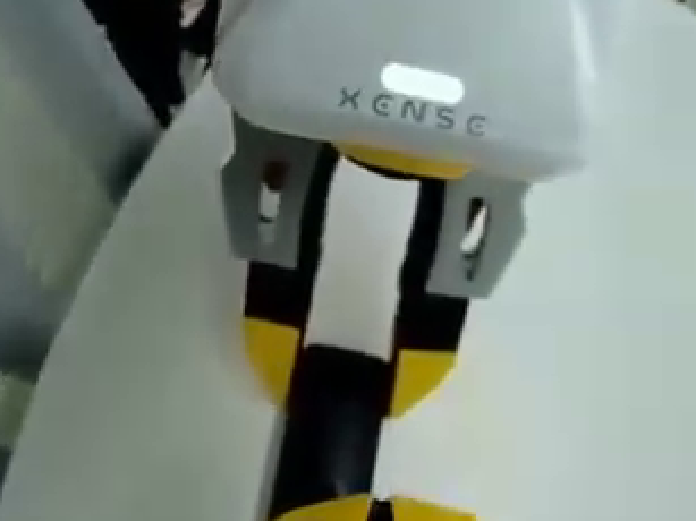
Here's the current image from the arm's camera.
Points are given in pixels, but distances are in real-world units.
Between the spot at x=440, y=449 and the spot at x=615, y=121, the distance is 0.273 metres.
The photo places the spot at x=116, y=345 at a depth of 0.199 metres.
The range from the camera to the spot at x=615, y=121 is 0.311 metres.
